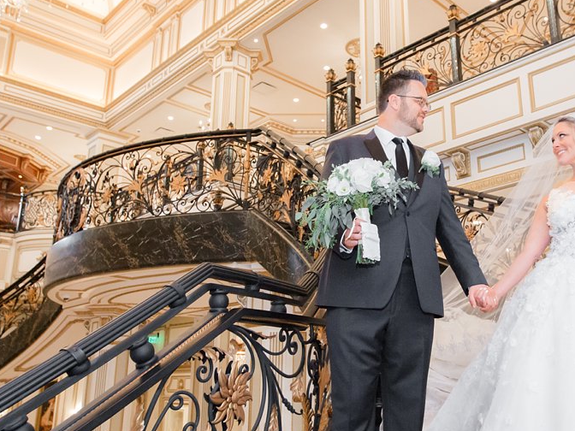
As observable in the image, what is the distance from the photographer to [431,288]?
1.98 meters

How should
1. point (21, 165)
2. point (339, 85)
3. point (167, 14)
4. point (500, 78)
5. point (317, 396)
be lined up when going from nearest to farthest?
1. point (317, 396)
2. point (500, 78)
3. point (339, 85)
4. point (167, 14)
5. point (21, 165)

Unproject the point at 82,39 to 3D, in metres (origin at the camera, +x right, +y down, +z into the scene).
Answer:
(-5.11, -4.57, 15.54)

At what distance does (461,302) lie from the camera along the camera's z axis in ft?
12.6

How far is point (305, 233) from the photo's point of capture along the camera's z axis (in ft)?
15.7

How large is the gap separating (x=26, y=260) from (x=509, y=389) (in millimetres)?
13655

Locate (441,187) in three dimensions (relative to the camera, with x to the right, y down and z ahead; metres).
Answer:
(0.65, -0.12, 2.21)

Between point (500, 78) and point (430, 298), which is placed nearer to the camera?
point (430, 298)

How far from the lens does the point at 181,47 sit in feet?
42.8

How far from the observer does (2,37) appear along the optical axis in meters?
14.3

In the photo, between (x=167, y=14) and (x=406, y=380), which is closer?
(x=406, y=380)

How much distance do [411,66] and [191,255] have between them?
4.00 m

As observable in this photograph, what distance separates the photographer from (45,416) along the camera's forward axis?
13936 millimetres

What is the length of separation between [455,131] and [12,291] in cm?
753

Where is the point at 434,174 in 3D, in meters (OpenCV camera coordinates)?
(0.61, -0.17, 2.18)

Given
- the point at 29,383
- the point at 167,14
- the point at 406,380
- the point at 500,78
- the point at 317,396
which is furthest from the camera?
the point at 167,14

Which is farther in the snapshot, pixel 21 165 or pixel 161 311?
pixel 21 165

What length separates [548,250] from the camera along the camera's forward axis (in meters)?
2.32

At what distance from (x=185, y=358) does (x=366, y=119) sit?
20.0 feet

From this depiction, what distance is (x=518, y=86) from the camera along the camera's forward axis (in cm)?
565

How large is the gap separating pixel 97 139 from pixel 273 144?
1062 cm

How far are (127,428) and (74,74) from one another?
348 inches

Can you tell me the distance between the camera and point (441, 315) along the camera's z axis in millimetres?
1977
